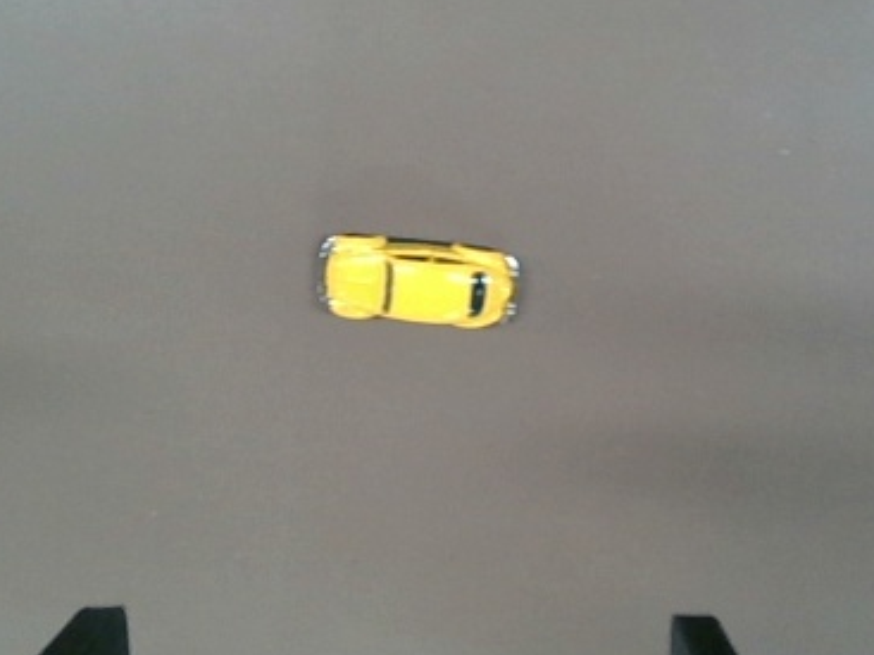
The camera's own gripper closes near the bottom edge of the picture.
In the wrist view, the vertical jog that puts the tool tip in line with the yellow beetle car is 32 millimeters up.
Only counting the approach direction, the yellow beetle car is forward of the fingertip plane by 348 millimeters.
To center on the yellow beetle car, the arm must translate left.
